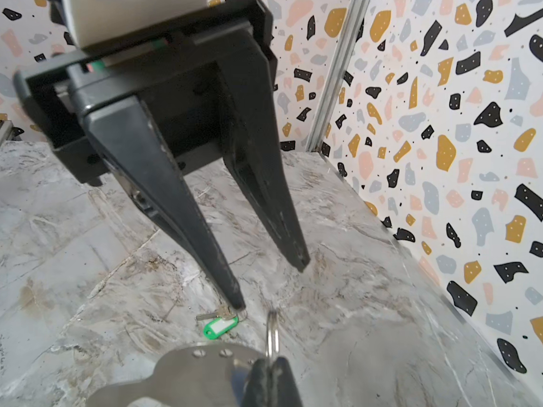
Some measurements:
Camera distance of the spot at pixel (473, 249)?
Depth: 553 mm.
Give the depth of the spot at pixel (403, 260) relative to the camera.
Roughly 621 mm.
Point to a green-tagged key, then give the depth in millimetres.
(216, 327), 413 mm
